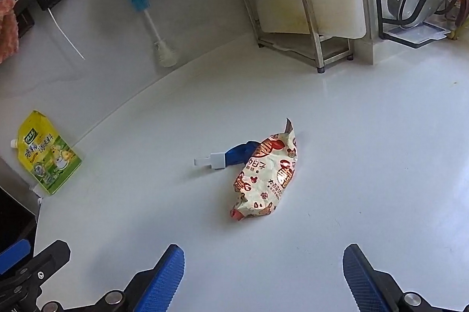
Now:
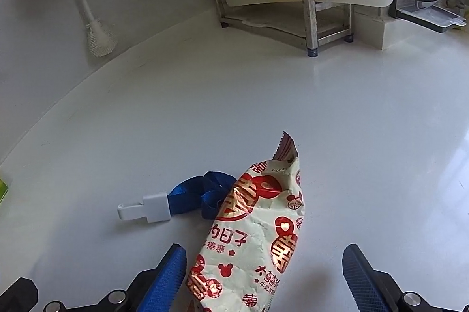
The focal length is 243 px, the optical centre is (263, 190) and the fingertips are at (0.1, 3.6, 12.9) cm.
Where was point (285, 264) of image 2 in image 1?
[284, 183]
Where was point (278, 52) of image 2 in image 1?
[297, 70]
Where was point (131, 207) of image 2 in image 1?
[202, 158]
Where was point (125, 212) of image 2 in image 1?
[198, 161]
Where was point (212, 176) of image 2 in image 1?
[250, 143]
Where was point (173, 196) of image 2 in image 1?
[228, 154]
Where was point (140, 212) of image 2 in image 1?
[208, 162]
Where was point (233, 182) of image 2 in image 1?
[260, 143]
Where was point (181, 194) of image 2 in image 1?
[232, 154]
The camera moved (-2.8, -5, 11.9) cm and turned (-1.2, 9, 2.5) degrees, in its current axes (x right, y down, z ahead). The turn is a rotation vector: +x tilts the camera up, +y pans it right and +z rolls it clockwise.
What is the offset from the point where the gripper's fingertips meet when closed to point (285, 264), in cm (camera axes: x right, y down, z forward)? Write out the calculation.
In image 1: (284, 183)
Lens distortion: small
With the camera's turn undone = (284, 183) rotated by (1.2, -9, -2.5) degrees = (245, 178)
Parallax in y = 178 − 264 = -86 px
Pixels from centre = 178 − 190 = -12 px
Depth = (focal length × move down − pixels from centre × move ahead) ÷ parallax = (243 × (-5) − (-12) × 11.9) ÷ (-86) = (-1215 − (-142.8)) ÷ (-86) = -1072.2 ÷ (-86) = 12.5 cm
Right of the camera ≈ 1.2 cm
Down from the camera ≈ 4.0 cm
From the fingertips = (right, down, depth) − fingertips = (1.2, 4.0, 12.5) − (0.1, 3.6, 12.9) = (1.1, 0.4, -0.4) cm
If I closed now, would that point be between the fingertips? yes
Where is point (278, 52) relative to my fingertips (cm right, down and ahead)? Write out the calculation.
In image 1: (297, 70)
Lens distortion: too large to triangulate
Estimated depth ≈ 26.1 cm
Right of the camera ≈ 1.8 cm
Down from the camera ≈ -16.8 cm
From the fingertips = (right, down, depth) − fingertips = (1.8, -16.8, 26.1) − (0.1, 3.6, 12.9) = (1.7, -20.4, 13.2) cm
If I closed now, would that point be between the fingertips? no
